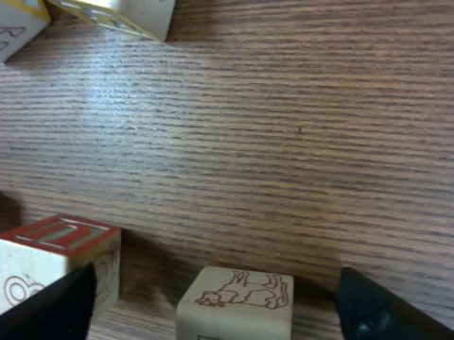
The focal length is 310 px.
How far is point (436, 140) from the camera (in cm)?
8.5
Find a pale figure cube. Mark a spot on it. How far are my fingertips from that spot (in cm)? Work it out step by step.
Where the fingertips would meet: pixel (215, 281), depth ≈ 9.5 cm
Pale figure cube: pixel (235, 307), depth ≈ 8.1 cm
Forward = object depth - fingertip depth = 8.1 - 9.5 = -1.4 cm
Right of the fingertips ≈ 0.5 cm
Down from the fingertips ≈ 0.2 cm
Distance = sqrt(forward^2 + right^2 + down^2) = sqrt((-1.4)^2 + 0.5^2 + 0.2^2) = 1.5 cm
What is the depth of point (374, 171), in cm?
9.0
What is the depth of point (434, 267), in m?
0.09
